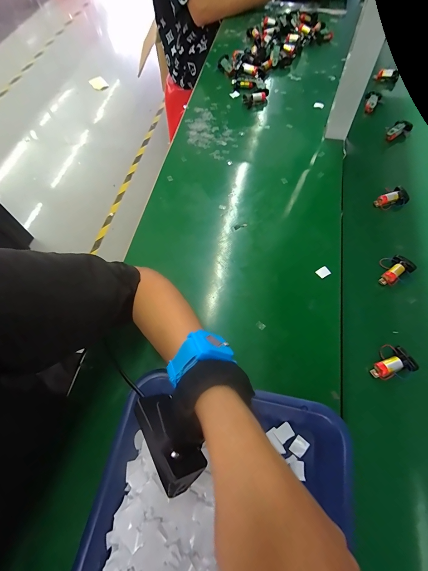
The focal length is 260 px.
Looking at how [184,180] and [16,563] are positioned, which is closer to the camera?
[16,563]

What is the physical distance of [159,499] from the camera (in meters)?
0.280

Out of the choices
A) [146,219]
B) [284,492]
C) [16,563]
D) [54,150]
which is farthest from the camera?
[54,150]

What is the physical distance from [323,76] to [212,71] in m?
0.271

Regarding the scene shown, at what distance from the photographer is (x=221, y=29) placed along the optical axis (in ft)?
2.517

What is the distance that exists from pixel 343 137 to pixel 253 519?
615mm

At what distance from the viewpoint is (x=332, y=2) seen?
807 millimetres

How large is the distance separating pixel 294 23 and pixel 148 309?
0.900 metres

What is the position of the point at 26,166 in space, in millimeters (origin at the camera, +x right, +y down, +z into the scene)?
(-1145, -725, 1613)

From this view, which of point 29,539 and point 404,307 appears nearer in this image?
point 29,539

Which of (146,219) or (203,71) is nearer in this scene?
(146,219)

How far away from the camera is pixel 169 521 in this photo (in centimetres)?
27.5

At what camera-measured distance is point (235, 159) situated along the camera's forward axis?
0.520 meters

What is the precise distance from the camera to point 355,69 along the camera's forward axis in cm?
43.3

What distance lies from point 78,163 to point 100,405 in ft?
5.753

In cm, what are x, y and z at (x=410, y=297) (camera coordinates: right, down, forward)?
(28.9, 1.8, 39.0)

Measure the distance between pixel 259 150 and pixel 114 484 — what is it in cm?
56.9

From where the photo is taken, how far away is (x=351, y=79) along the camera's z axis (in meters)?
0.446

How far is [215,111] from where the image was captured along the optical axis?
1.920ft

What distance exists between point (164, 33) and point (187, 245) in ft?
3.404

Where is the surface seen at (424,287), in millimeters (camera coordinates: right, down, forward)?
(316, 3, 398)

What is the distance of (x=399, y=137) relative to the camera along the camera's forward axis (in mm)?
540

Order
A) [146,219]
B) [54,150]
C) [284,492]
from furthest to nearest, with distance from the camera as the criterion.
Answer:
[54,150] > [146,219] > [284,492]
